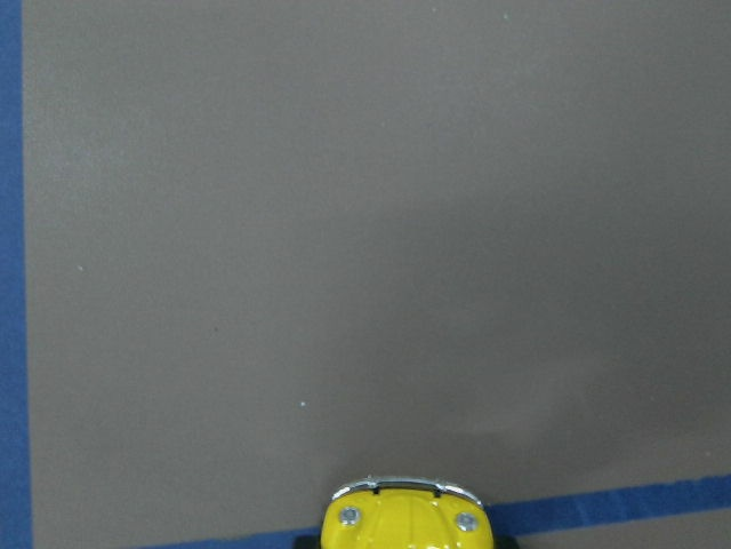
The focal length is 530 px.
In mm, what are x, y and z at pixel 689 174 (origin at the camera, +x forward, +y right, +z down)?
(184, 113, -36)

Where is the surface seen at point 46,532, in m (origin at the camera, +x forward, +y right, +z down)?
(0.162, -0.098, 0.078)

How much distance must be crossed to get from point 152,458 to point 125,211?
0.08 meters

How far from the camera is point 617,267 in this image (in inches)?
7.04

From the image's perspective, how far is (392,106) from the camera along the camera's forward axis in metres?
0.18

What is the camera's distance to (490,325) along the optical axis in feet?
0.57

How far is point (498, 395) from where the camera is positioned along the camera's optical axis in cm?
17.1

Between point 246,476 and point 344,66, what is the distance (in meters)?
0.14

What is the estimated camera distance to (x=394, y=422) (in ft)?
0.56

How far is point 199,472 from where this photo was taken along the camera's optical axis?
16.5cm

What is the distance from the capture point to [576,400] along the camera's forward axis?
0.564ft

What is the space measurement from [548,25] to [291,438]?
0.17 metres

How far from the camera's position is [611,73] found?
0.19 metres

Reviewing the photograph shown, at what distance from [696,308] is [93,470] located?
202 mm

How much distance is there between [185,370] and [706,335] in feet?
0.56

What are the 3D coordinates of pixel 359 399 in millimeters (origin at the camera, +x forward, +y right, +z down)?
(170, -2, 39)

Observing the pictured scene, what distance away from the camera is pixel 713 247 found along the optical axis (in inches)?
7.11

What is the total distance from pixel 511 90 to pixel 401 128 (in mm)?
41
